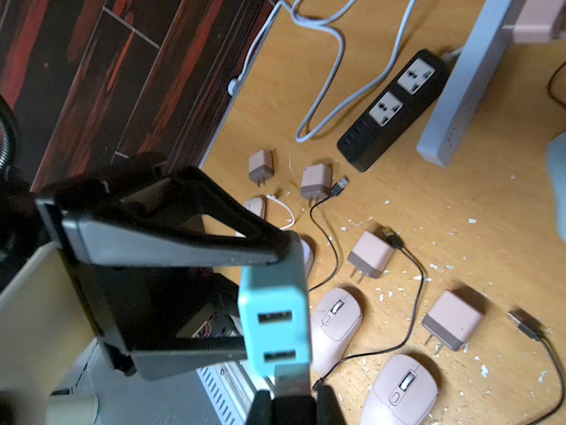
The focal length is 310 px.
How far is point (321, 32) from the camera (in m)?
0.574
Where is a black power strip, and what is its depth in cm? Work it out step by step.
Position in the image: (413, 90)
Opposite edges: (379, 95), (410, 124)
Apparent size = √((410 - 379)² + (124 - 95)²) = 42 px
Physical size ≈ 5.6 cm
Depth = focal length · physical size / apparent size = 310 · 5.6 / 42 = 41.3 cm
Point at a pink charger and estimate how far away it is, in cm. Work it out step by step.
Position in the image: (451, 321)
Opposite edges: (438, 339), (465, 301)
Apparent size = √((465 - 438)² + (339 - 301)²) = 47 px
Physical size ≈ 4.4 cm
Depth = focal length · physical size / apparent size = 310 · 4.4 / 47 = 29.0 cm
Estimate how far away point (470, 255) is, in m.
0.341
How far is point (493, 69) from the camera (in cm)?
35.5
